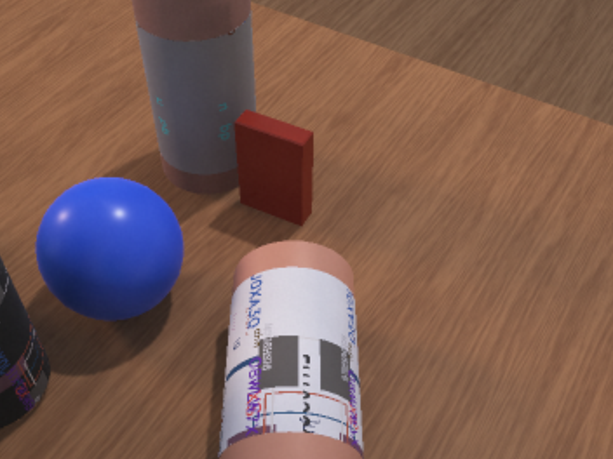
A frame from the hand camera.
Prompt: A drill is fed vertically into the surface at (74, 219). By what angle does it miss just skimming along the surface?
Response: 66°

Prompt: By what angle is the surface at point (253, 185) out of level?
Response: 90°

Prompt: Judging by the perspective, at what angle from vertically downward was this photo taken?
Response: 43°

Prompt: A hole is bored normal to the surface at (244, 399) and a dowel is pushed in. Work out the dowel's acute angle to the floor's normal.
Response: 40°

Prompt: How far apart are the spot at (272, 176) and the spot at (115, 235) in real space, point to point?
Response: 100 millimeters

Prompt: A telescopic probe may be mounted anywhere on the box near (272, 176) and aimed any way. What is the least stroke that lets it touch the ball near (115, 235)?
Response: 51 millimeters

